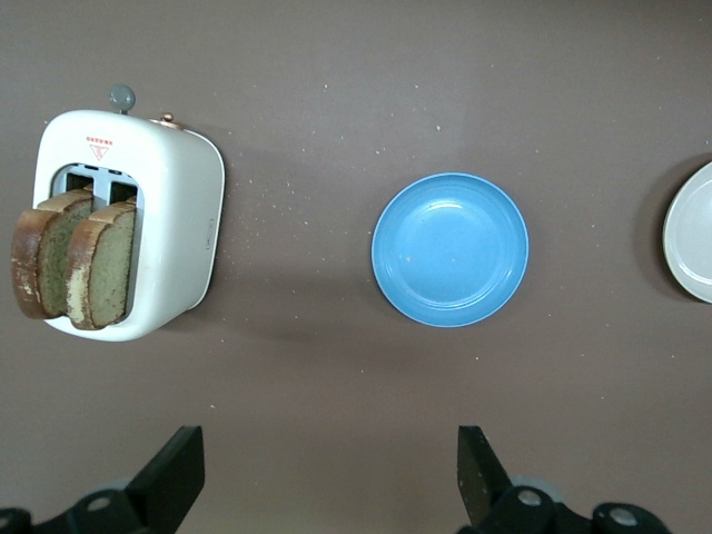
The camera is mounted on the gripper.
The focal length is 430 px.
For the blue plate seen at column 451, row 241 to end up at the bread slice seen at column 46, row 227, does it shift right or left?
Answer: left
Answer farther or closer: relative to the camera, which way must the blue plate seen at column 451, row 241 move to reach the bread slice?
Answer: closer
